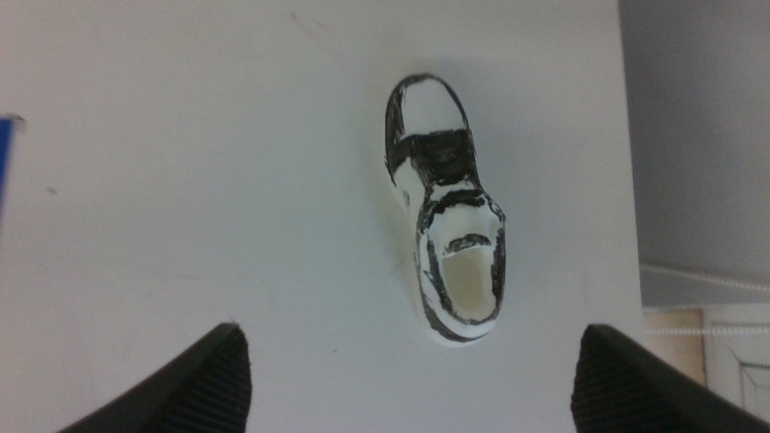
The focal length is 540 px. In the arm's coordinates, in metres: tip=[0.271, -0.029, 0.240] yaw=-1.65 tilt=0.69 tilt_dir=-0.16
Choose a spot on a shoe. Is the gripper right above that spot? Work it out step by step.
Shoe: at (445, 209)
Spot straight below the gripper: (371, 395)
Gap right in the image ≈ 0.034 m
Gap up in the image ≈ 0.088 m
Image right, in the arm's axes = (cos(yaw), sin(yaw)) = (cos(-1.65), sin(-1.65)) = (-0.079, -0.997)
Image up, in the arm's axes = (-sin(yaw), cos(yaw)) = (0.997, -0.079)
Move = gap right · image right + gap up · image up = 0.034 · (-0.079, -0.997) + 0.088 · (0.997, -0.079) = (0.085, -0.041) m
Target = tip + move = (0.271, -0.029) + (0.085, -0.041) = (0.356, -0.070) m
Distance to move = √(0.085² + (-0.041)²) = 0.094 m
Lined up (within 0.02 m)? 0.094 ≥ 0.02, so no
